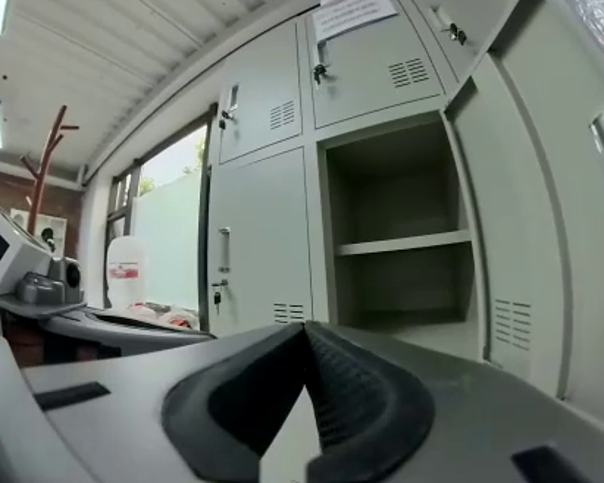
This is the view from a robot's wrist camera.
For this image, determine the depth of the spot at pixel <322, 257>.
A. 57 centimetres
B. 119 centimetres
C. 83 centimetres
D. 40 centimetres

D

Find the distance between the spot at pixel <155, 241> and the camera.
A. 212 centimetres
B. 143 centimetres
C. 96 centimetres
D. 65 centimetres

A

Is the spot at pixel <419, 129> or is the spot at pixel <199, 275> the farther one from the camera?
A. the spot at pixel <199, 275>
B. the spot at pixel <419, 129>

A

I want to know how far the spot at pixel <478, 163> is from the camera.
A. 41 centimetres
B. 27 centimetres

B

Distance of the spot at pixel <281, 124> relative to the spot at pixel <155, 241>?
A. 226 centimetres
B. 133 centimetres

A

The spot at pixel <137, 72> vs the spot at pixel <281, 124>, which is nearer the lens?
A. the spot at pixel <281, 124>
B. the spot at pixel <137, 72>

A

